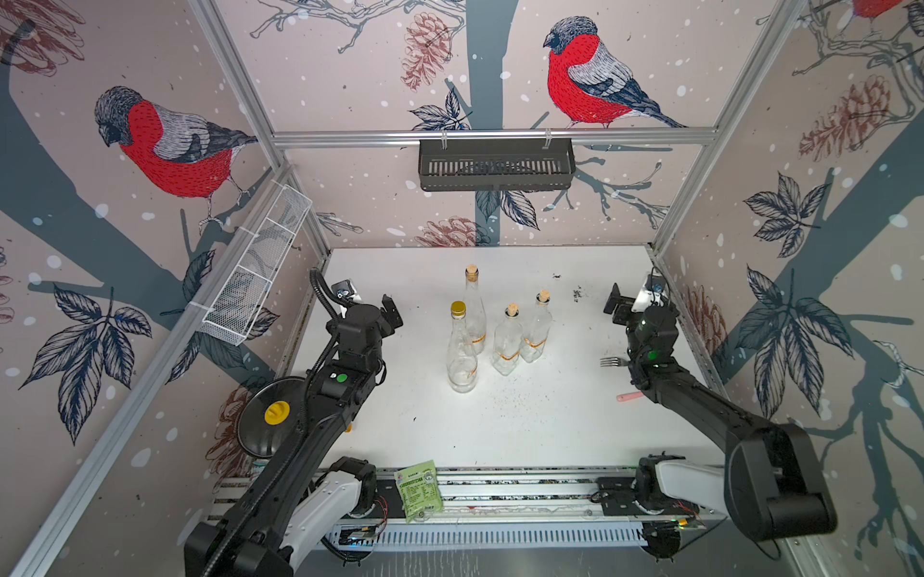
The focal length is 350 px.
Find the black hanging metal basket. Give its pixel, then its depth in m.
(444, 165), 0.952 m
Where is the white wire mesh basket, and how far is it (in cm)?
(228, 320), 72.8 cm
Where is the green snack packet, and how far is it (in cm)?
(419, 489), 74.8 cm
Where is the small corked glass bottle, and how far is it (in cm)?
(506, 356), 85.0 cm
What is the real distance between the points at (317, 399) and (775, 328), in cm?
92.2
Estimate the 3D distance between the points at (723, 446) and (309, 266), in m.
1.190
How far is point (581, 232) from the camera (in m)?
1.218
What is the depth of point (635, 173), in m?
1.060
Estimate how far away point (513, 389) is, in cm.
91.0
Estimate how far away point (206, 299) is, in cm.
66.6
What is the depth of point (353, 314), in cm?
58.4
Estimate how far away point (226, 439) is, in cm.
79.2
